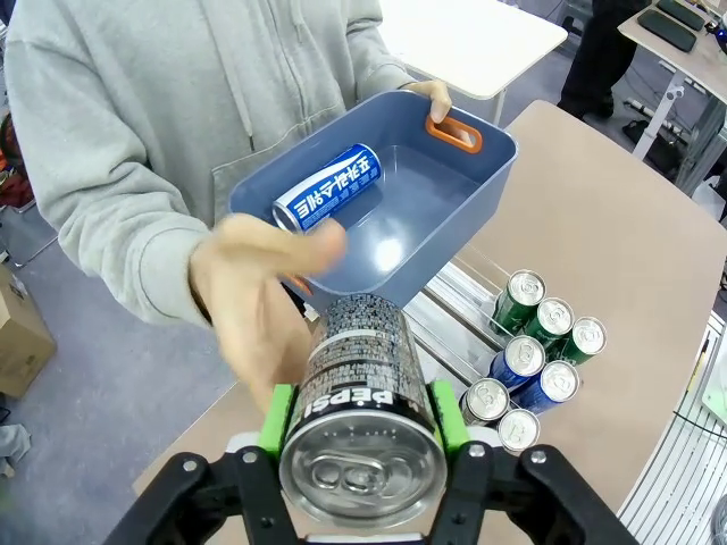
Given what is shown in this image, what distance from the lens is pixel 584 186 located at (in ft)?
2.473

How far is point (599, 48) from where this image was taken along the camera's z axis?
1.509 metres

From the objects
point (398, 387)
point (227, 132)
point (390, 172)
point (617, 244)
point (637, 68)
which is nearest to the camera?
point (398, 387)

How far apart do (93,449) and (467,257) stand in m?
1.670

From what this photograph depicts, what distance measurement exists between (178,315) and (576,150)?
2.814 ft

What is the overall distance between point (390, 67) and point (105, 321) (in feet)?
5.671

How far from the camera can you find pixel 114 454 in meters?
1.347

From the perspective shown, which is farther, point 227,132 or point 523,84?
point 523,84

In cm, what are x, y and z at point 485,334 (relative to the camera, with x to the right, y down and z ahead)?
(19.0, 9.3, 61.8)

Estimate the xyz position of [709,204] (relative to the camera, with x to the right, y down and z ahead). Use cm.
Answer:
(169.3, -34.6, 147.1)

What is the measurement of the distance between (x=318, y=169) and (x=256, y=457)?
43.3 cm

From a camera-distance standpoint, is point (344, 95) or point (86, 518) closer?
point (344, 95)

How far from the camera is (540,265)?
0.675m

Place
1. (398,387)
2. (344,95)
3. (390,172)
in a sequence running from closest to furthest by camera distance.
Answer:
1. (398,387)
2. (390,172)
3. (344,95)

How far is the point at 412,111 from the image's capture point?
0.530 m

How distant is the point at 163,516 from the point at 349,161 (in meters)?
0.453

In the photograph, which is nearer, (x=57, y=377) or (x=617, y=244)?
(x=617, y=244)

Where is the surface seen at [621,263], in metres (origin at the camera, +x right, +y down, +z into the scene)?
(0.486, -0.021, 0.667)

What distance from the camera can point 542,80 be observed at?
2336mm

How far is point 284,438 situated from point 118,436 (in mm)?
1729

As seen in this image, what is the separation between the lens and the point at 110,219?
0.333 meters

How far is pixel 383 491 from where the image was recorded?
10.7 centimetres

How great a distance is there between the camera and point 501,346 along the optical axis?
0.605m
